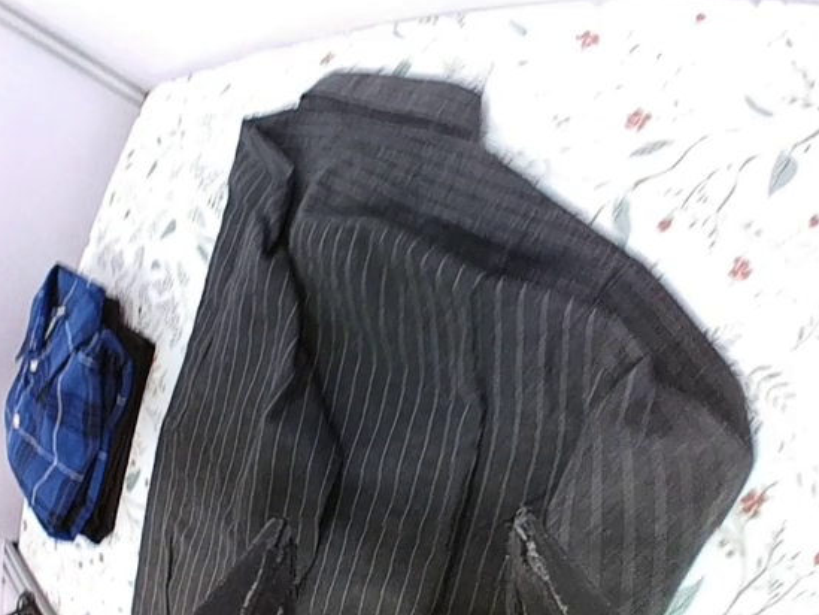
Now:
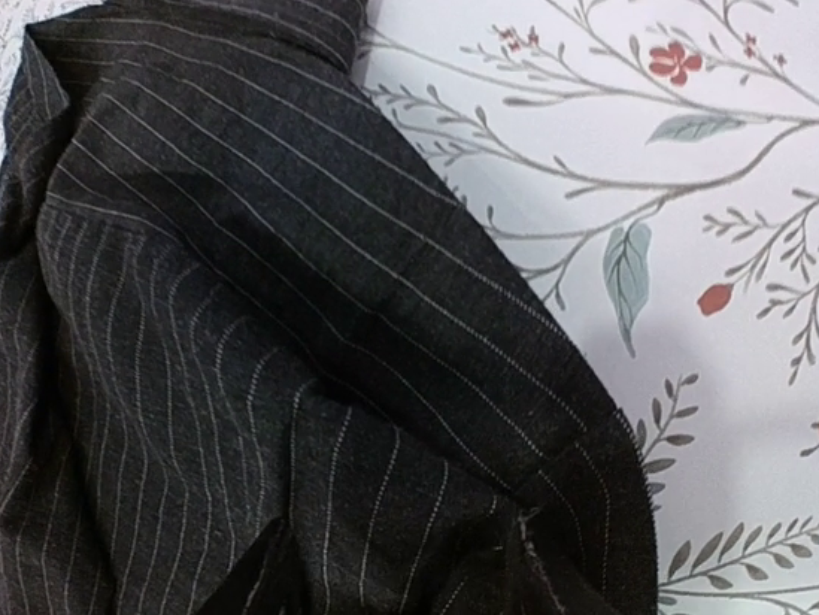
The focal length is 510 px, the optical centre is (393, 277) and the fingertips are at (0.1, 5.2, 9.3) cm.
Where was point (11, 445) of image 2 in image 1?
[272, 371]
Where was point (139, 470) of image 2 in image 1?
[370, 369]
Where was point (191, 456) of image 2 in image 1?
[413, 342]
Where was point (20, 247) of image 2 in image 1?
[272, 252]
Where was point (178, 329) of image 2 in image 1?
[413, 266]
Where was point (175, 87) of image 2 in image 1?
[376, 154]
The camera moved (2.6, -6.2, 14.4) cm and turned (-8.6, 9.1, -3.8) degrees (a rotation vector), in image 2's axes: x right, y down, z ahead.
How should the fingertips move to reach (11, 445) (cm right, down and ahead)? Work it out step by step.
Match in image 1: (272, 371)
Lens distortion: too large to triangulate
Estimated depth ≈ 16.0 cm
Right of the camera ≈ -15.7 cm
Down from the camera ≈ 6.9 cm
From the fingertips = (right, down, depth) − fingertips = (-15.7, 6.9, 16.0) − (0.1, 5.2, 9.3) = (-15.8, 1.7, 6.7) cm
Between the fingers? no
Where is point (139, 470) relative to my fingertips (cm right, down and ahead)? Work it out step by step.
Match in image 1: (370, 369)
Lens distortion: too large to triangulate
Estimated depth ≈ 15.8 cm
Right of the camera ≈ -9.1 cm
Down from the camera ≈ 6.9 cm
From the fingertips = (right, down, depth) − fingertips = (-9.1, 6.9, 15.8) − (0.1, 5.2, 9.3) = (-9.2, 1.7, 6.5) cm
Between the fingers? no
